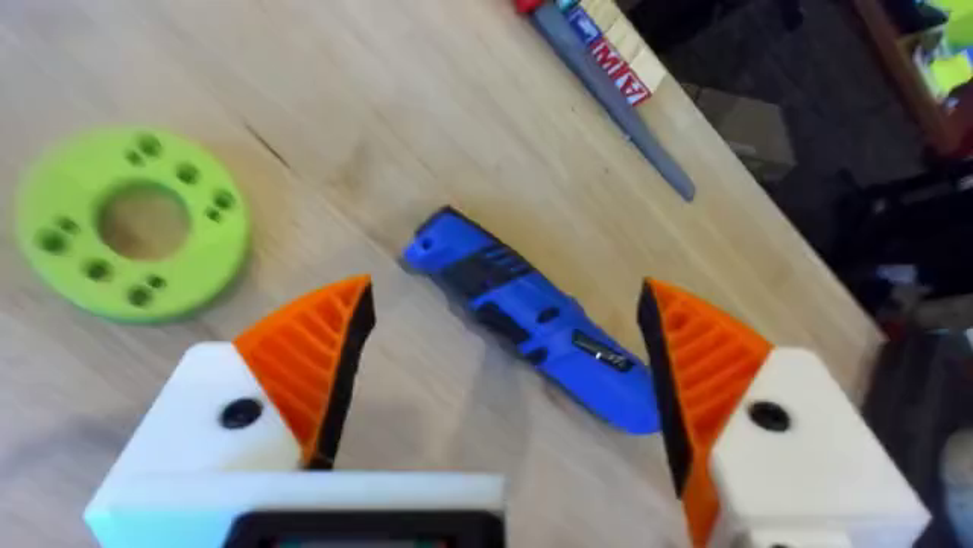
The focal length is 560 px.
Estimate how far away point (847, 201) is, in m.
2.353
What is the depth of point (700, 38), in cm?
204.0
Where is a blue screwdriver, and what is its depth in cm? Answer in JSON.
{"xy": [529, 323], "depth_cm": 32.6}
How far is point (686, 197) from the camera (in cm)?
47.3
